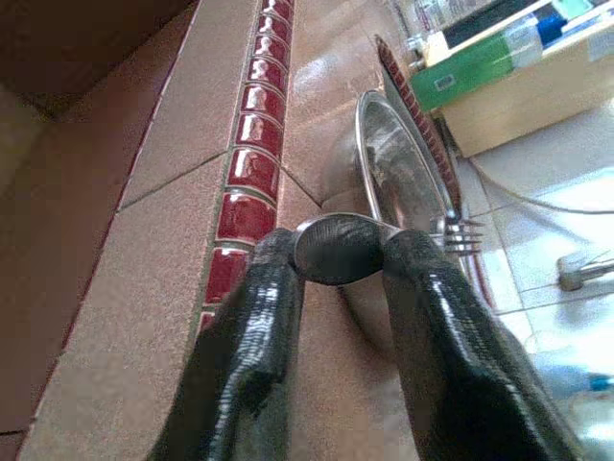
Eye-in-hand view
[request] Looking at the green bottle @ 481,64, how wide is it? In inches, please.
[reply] It measures about 2.3 in.
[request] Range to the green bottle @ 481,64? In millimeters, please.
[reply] Roughly 554 mm from the viewpoint.
